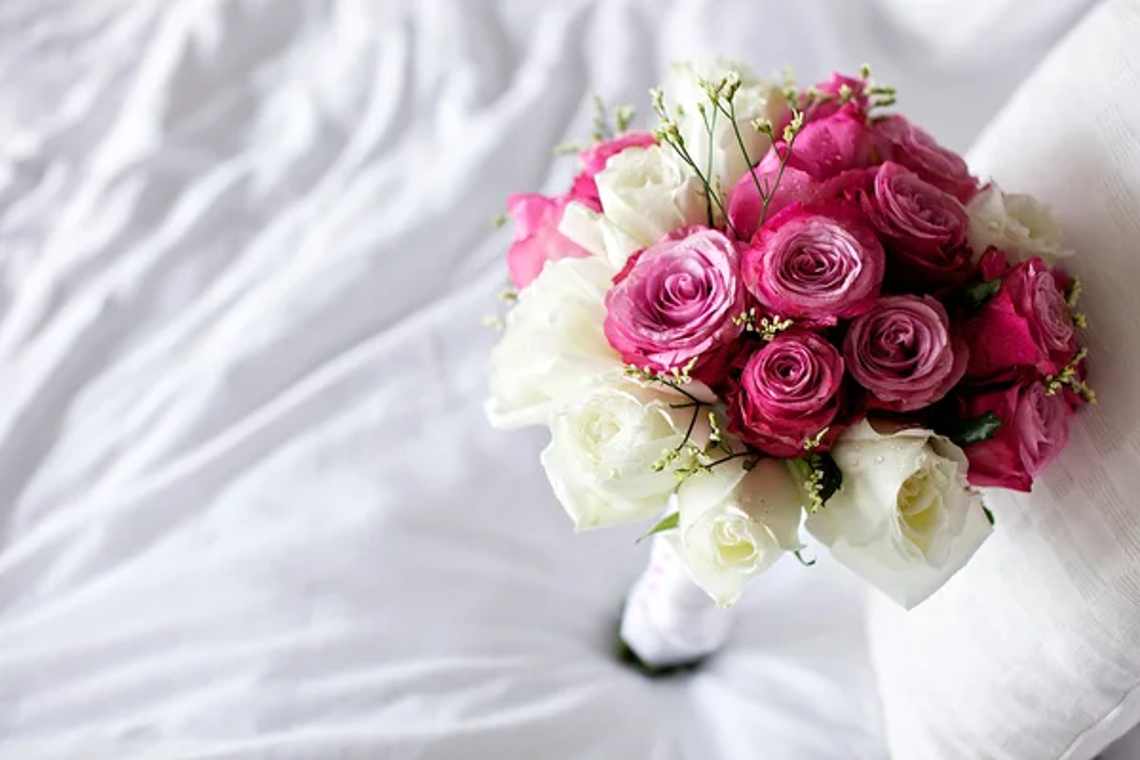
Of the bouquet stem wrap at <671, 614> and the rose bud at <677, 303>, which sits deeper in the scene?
My answer is the bouquet stem wrap.

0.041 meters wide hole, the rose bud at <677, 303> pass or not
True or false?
False

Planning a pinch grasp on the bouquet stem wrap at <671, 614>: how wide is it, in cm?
Around 4.6 centimeters across.

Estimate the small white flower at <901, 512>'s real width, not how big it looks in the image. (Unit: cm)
Roughly 6.6 centimeters.

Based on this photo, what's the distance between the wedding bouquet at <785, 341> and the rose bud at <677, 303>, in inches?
I'd say 1.6 inches.

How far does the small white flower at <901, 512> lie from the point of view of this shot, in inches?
About 21.8 inches.

